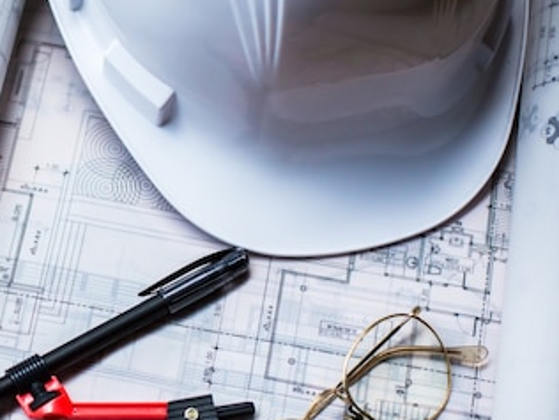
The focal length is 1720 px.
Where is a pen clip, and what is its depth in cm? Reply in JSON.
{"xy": [190, 268], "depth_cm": 67.1}
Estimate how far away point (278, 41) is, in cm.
63.4
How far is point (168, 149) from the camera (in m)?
0.688
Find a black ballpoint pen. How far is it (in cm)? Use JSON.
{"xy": [105, 334], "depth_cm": 65.8}
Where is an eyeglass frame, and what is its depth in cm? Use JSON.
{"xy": [352, 417], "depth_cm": 65.0}
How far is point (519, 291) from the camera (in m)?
0.645
